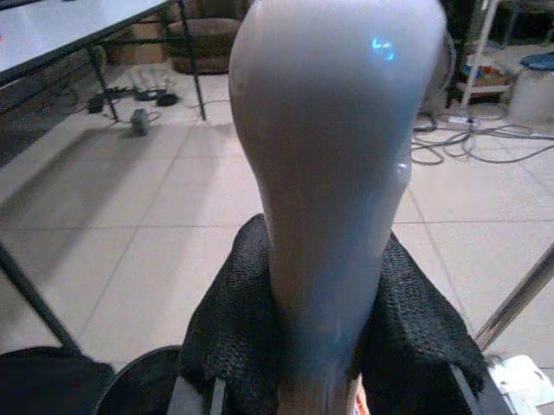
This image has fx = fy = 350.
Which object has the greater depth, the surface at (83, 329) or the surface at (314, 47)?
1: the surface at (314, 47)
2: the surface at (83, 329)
2
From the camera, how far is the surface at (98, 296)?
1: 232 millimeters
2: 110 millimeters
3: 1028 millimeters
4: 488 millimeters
3
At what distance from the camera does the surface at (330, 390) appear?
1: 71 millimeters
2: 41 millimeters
1
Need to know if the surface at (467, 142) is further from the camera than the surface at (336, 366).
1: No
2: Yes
2
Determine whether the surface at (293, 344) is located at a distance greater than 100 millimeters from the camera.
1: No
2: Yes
1
